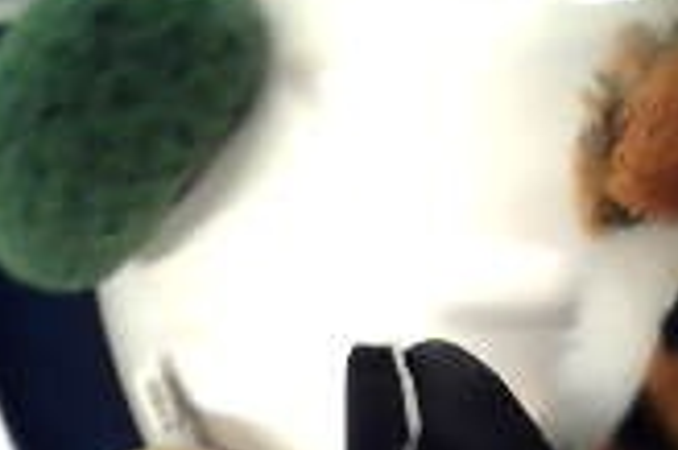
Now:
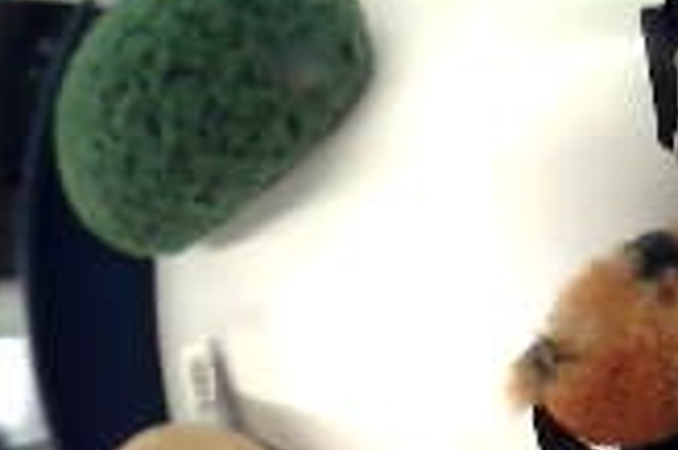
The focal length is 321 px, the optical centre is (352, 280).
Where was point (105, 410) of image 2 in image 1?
[79, 442]
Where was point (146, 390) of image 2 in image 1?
[113, 417]
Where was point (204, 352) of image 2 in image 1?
[156, 373]
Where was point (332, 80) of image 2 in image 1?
[219, 80]
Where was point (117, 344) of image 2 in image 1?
[76, 374]
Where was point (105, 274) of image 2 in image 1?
[53, 307]
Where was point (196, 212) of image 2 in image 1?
[103, 245]
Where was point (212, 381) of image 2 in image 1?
[169, 401]
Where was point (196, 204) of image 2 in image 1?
[102, 236]
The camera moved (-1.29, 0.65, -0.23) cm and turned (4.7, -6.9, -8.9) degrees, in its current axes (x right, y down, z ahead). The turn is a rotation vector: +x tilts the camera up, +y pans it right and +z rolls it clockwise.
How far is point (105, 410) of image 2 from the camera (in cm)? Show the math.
Match in image 1: (79, 442)
Lens distortion: too large to triangulate
Estimated depth: about 18.9 cm
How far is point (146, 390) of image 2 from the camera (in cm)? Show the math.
Match in image 1: (113, 417)
Lens distortion: too large to triangulate
Estimated depth: about 21.8 cm
